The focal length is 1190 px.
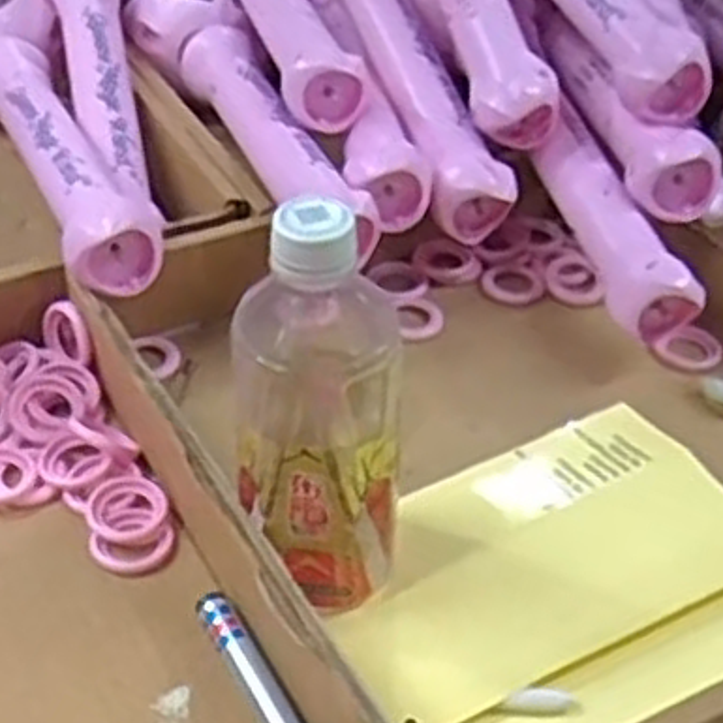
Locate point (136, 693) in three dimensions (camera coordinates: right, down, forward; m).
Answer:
(-0.094, 0.138, 0.487)

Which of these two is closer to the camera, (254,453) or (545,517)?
(254,453)

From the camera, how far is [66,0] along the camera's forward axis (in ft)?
2.59

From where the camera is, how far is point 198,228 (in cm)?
66.2

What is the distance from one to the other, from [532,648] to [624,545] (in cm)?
7.5

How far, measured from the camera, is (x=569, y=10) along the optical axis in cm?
72.0

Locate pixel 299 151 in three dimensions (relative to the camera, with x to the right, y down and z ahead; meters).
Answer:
(-0.034, -0.113, 0.658)

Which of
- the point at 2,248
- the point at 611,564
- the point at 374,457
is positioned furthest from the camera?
the point at 2,248

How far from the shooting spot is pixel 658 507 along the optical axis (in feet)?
1.85

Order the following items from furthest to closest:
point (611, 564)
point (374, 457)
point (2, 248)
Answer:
point (2, 248)
point (611, 564)
point (374, 457)

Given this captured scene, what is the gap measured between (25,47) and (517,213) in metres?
0.33

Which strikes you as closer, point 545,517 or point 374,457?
point 374,457

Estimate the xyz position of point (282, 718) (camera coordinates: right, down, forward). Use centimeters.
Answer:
(-3.1, 14.1, 46.2)

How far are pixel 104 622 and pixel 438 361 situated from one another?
0.771ft

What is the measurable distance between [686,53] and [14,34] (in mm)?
418

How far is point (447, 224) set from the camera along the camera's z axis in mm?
684

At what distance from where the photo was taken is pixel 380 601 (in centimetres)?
52.5

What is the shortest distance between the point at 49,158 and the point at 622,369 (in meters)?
0.33

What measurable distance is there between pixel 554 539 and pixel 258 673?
0.15 m

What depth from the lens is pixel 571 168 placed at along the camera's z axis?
68.9 centimetres

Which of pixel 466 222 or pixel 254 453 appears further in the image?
pixel 466 222

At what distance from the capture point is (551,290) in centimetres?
71.2

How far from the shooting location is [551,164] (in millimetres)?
700
